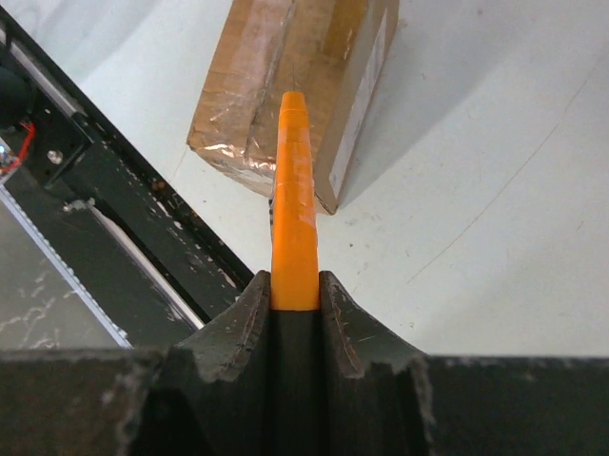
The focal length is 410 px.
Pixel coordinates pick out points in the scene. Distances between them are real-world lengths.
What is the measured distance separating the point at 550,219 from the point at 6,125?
1.781ft

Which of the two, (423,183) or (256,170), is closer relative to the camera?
(256,170)

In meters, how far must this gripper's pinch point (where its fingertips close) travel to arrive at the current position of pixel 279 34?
0.145

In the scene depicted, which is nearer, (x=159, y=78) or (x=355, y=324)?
(x=355, y=324)

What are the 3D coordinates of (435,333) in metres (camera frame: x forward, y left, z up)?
(0.363, -0.116, -0.094)

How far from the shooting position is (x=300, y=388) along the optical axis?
0.317ft

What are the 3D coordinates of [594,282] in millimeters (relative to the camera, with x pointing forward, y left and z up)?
(346, -244, -46)

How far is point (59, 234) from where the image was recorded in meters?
0.426

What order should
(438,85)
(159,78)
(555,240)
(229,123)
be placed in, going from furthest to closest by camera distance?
(159,78), (438,85), (555,240), (229,123)

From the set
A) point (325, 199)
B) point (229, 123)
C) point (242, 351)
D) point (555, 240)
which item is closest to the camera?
point (242, 351)

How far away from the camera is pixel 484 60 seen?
37.5cm

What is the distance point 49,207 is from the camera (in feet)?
1.412

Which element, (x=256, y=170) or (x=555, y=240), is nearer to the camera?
(x=256, y=170)

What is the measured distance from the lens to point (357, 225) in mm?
382

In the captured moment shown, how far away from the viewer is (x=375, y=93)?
38.5cm

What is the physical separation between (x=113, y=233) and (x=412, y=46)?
0.349 meters

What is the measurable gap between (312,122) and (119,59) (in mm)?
317

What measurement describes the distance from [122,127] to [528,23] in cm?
40.8

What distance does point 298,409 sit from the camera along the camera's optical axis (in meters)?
0.093

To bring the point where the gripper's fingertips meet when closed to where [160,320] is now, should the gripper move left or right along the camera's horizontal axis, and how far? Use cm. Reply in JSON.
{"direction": "left", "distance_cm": 13.9}

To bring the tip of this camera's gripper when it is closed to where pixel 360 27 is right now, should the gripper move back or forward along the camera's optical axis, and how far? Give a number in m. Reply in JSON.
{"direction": "forward", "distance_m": 0.088}

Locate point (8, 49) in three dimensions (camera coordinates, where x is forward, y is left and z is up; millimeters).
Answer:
(455, 337, 203)

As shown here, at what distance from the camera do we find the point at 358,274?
0.378 meters

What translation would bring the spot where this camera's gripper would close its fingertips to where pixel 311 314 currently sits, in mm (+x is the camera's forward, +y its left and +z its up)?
(-33, -5, -7)

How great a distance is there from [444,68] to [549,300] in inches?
8.91

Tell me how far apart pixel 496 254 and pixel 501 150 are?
0.093 metres

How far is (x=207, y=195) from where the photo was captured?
16.06 inches
